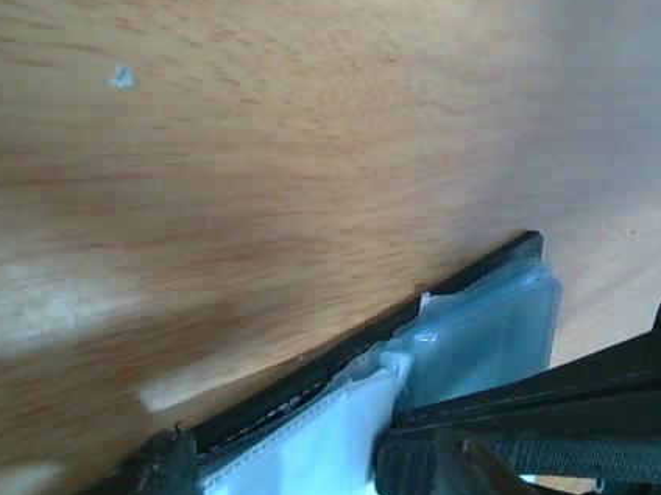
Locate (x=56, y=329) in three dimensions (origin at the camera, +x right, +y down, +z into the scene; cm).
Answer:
(-3.6, 1.1, 7.9)

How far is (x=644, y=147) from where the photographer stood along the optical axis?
25.8 centimetres

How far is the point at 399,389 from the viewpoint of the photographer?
0.451 feet

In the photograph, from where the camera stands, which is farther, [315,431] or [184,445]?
[315,431]

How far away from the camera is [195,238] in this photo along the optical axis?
9.3cm

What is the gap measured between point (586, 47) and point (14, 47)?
0.169 m

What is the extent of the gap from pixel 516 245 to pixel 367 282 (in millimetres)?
68

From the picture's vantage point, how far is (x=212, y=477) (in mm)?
95

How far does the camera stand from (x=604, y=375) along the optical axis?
0.442 feet

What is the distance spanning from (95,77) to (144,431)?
5.4 centimetres

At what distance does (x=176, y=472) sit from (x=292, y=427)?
2.9 centimetres

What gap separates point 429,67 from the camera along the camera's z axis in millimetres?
127

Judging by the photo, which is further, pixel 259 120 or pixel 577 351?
pixel 577 351

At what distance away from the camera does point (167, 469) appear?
0.083 m

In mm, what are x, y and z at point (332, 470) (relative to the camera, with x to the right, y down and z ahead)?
(0, 45, 123)

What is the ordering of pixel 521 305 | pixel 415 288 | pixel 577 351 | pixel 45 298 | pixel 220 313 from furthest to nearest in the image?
pixel 577 351
pixel 521 305
pixel 415 288
pixel 220 313
pixel 45 298

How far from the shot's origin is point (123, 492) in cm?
7.2

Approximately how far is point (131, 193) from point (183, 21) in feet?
0.080

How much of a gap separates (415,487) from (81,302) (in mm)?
85

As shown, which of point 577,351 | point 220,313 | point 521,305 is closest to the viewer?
point 220,313

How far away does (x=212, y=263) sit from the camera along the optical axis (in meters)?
0.096

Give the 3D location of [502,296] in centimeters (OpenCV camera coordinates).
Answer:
(4.5, 1.3, 16.1)

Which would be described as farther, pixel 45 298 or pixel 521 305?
pixel 521 305
